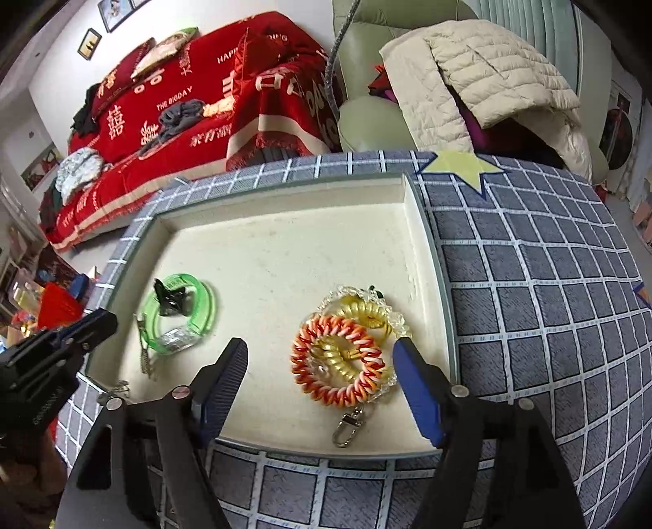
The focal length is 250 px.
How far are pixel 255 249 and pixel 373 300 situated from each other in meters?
0.124

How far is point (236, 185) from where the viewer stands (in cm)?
30.2

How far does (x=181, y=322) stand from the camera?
0.193 meters

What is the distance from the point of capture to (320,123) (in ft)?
2.327

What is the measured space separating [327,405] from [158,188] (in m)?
1.183

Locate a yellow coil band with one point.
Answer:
[362, 311]

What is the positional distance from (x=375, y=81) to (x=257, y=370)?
868 millimetres

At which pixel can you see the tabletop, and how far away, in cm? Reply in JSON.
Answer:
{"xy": [530, 309], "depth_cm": 13.9}

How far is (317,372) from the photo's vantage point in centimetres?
14.1

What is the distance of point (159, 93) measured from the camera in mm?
1008

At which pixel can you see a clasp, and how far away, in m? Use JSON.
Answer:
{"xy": [346, 427], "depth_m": 0.127}

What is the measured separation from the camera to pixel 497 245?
0.177m

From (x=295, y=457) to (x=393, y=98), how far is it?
76.3 cm

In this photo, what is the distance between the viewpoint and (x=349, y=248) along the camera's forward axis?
8.00 inches

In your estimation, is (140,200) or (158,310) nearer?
(158,310)

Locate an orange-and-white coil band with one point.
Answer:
(338,361)

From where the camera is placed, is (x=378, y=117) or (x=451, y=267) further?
(x=378, y=117)

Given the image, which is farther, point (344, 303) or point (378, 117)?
point (378, 117)

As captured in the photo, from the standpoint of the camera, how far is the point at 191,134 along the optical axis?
2.729ft

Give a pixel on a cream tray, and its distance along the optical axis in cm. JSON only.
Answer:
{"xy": [411, 228], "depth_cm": 19.9}

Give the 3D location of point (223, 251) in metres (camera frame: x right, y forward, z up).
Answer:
(-0.093, 0.232, 0.026)

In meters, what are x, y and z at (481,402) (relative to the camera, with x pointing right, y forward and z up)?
(0.056, 0.065, -0.043)
